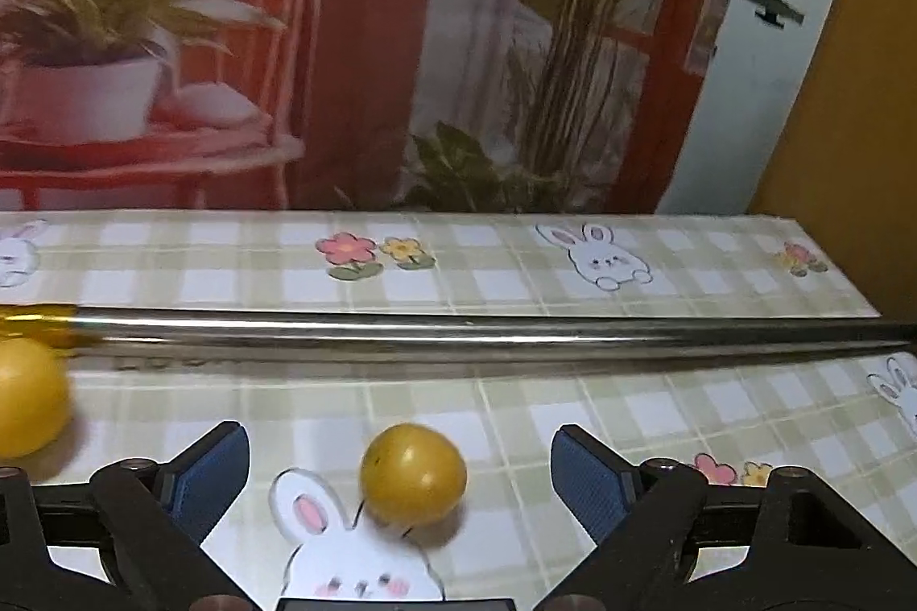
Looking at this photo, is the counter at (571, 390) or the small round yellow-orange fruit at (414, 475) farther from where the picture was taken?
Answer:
counter
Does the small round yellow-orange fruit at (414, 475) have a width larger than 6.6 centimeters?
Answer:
nope
